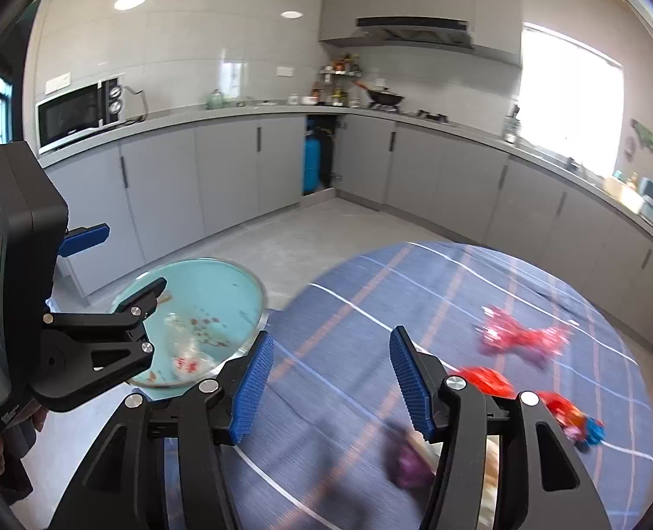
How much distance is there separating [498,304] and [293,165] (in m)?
1.658

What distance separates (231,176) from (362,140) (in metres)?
1.064

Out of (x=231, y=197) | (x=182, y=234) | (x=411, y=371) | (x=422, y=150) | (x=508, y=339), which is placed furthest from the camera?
(x=422, y=150)

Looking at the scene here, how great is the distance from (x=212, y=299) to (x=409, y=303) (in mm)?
302

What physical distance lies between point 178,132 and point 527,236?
2097 mm

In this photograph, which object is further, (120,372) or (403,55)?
(403,55)

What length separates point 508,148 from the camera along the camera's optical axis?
1.234 metres

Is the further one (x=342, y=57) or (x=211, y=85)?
(x=342, y=57)

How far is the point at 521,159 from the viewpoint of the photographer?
120.9 centimetres

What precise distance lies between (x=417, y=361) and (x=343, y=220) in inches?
73.53

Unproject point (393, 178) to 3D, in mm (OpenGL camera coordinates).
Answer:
(501, 646, -1871)

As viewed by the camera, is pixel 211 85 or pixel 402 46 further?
pixel 402 46

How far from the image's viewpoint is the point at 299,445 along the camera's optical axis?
0.517 feet

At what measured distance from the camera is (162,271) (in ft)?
1.144

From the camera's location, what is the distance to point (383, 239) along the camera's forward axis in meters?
1.729

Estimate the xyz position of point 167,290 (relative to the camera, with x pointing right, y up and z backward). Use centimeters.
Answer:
(-25.0, -4.0, -36.5)

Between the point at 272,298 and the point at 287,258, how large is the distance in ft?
1.091

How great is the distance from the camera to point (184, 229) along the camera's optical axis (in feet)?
4.238

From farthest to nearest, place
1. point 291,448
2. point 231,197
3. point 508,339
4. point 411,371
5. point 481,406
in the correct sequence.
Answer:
point 231,197 > point 508,339 > point 291,448 > point 411,371 > point 481,406

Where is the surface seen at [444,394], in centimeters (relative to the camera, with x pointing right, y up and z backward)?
(3.6, -4.0, -7.0)

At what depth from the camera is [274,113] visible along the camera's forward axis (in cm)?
138.0

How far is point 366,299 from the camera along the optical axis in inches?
11.81

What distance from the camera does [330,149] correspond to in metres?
2.095
